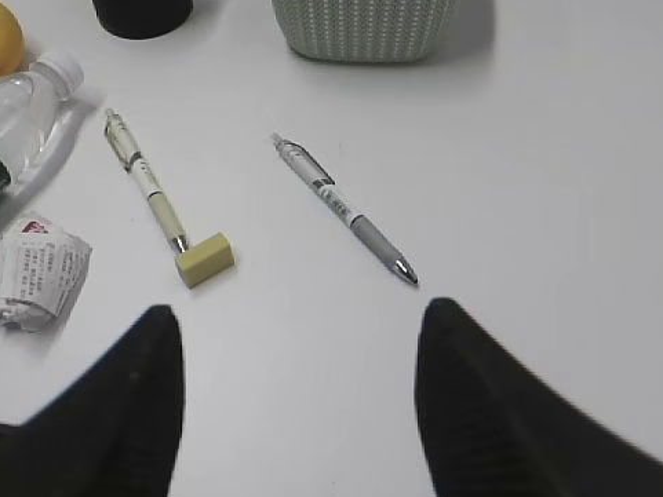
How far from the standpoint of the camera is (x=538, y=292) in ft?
1.282

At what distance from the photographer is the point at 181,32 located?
0.523m

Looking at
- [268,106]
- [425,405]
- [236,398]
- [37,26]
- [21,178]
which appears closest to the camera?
[425,405]

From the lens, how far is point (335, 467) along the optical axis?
0.336 metres

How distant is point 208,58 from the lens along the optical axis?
19.91 inches

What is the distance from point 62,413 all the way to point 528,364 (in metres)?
0.317

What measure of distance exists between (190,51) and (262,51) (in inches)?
2.17

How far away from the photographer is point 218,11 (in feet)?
1.761

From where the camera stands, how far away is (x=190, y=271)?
0.381m

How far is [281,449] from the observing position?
0.341 meters

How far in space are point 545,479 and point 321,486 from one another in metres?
0.277

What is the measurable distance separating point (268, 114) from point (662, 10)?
32.2cm

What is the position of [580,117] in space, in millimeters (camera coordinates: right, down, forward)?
(171, -90, 469)

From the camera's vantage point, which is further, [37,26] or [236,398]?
[37,26]

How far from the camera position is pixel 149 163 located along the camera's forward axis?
1.463 ft

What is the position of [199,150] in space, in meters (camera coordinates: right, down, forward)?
(-0.090, -0.066, 0.452)

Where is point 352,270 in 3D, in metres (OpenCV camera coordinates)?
(0.012, 0.013, 0.399)

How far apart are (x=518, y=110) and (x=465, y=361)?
40.8 centimetres

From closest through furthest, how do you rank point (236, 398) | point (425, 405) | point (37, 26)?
point (425, 405), point (236, 398), point (37, 26)

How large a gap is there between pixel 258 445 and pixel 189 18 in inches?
13.76

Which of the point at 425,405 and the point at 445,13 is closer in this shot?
the point at 425,405

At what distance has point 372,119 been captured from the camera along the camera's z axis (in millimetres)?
468

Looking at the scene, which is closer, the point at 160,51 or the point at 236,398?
the point at 236,398
